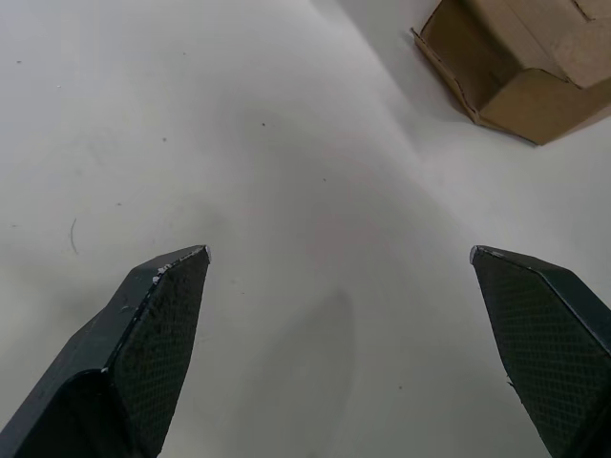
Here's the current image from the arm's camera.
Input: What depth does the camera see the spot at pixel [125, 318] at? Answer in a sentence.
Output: The image puts the spot at pixel [125, 318] at a depth of 0.064 m.
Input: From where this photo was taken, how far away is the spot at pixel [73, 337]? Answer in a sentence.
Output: Relative to the camera, the spot at pixel [73, 337] sits at a depth of 0.062 m.
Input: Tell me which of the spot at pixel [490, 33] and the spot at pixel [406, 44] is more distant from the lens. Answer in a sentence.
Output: Ranking the spot at pixel [490, 33] and the spot at pixel [406, 44] by depth, the farther comes out as the spot at pixel [406, 44].
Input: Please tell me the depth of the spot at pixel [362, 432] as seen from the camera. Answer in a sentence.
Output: Along the camera's viewing axis, the spot at pixel [362, 432] is 0.103 m out.
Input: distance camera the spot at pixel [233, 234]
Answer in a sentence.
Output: In this image, the depth of the spot at pixel [233, 234] is roughly 0.116 m.
